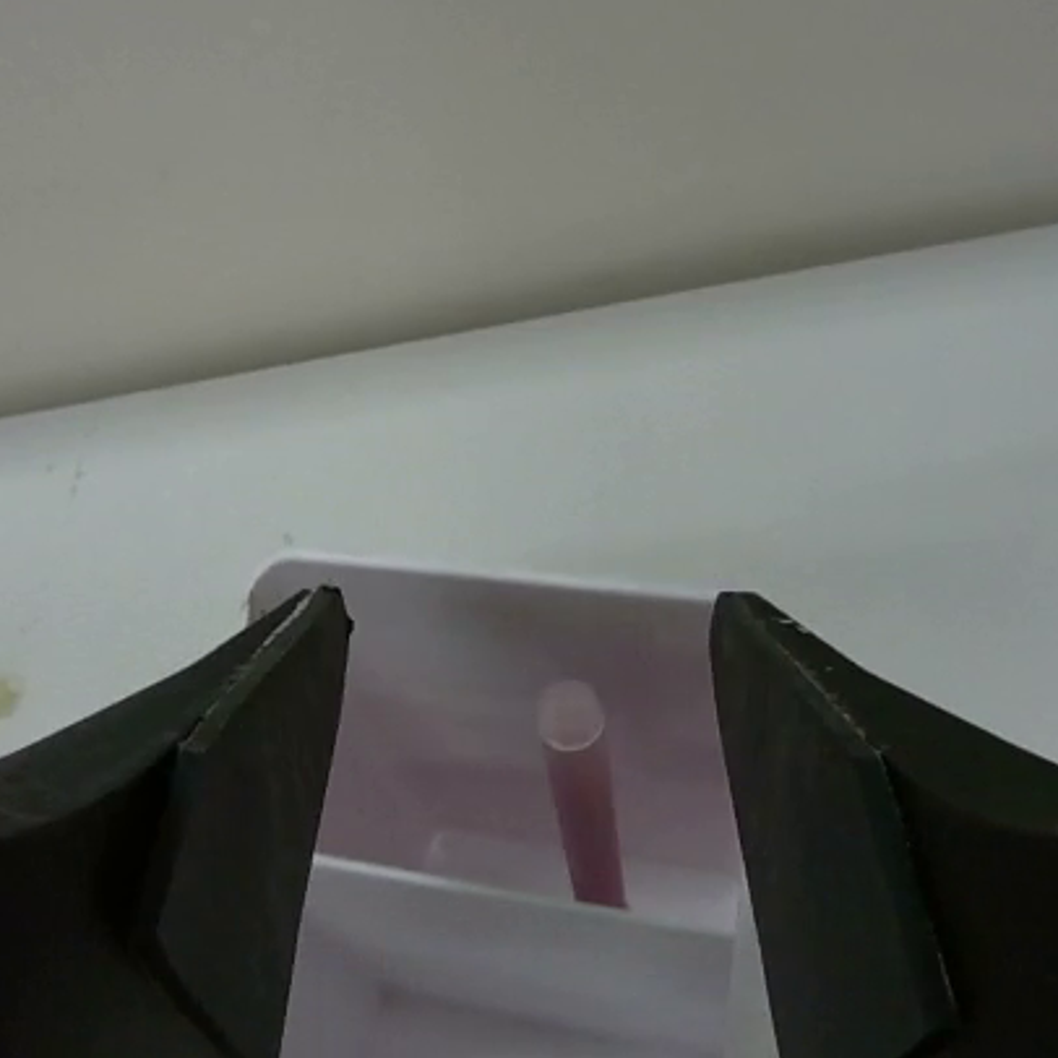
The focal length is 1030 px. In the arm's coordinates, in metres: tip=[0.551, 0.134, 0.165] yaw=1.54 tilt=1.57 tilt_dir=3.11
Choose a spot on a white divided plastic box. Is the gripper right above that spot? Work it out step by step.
White divided plastic box: pixel (454, 970)
Spot straight below the gripper: (628, 938)
Offset right in the picture ≈ -0.032 m
Offset up in the picture ≈ -0.020 m
Picture right, in the arm's axes = (cos(yaw), sin(yaw)) = (cos(1.54), sin(1.54)) = (0.031, 1.000)
Picture up, in the arm's axes = (-sin(yaw), cos(yaw)) = (-1.000, 0.031)
Move = offset right × picture right + offset up × picture up = -0.032 × (0.031, 1.000) + (-0.020) × (-1.000, 0.031) = (0.019, -0.033) m
New position = tip + move = (0.551, 0.134) + (0.019, -0.033) = (0.570, 0.101) m
Distance to move = √(0.019² + (-0.033)²) = 0.038 m
Lined up (within 0.02 m)? 0.038 ≥ 0.02, so no
